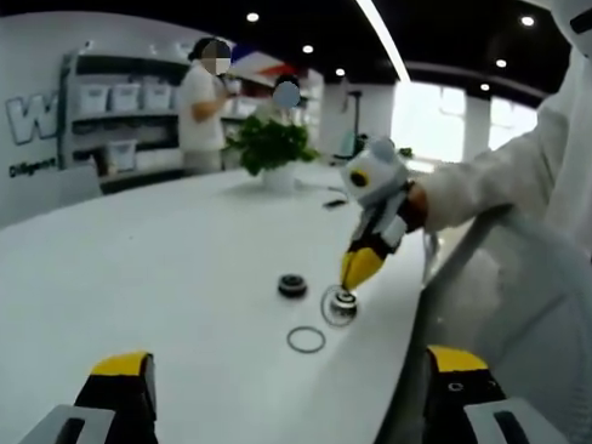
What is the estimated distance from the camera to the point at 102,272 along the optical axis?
1.188 ft

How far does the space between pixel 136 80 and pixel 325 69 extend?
405.1cm

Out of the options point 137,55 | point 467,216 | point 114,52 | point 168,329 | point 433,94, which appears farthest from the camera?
point 433,94

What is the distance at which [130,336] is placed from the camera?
241mm

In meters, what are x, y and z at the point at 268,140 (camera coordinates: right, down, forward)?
(-0.100, -0.309, 0.935)

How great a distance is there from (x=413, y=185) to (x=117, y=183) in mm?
2815

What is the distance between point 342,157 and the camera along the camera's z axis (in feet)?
7.490

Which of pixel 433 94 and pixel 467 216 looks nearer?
pixel 467 216

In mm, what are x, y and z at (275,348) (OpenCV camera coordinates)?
(-21, 141, 263)

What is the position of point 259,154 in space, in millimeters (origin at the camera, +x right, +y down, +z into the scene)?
(-139, -257, 955)

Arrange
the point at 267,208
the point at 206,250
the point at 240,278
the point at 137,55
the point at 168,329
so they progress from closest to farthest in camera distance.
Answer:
the point at 168,329 < the point at 240,278 < the point at 206,250 < the point at 267,208 < the point at 137,55

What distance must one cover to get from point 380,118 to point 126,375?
5.854m

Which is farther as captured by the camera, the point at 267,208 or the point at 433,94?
the point at 433,94

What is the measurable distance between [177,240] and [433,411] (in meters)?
0.551

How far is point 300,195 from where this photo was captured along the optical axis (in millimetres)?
995

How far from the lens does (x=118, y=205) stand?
767mm

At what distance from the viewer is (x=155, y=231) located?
567mm

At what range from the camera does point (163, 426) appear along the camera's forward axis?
0.146m

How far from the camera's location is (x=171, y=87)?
200.8 centimetres

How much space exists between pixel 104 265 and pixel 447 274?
62.0 cm

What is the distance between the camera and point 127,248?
464 mm

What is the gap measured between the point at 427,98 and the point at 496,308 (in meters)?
5.706
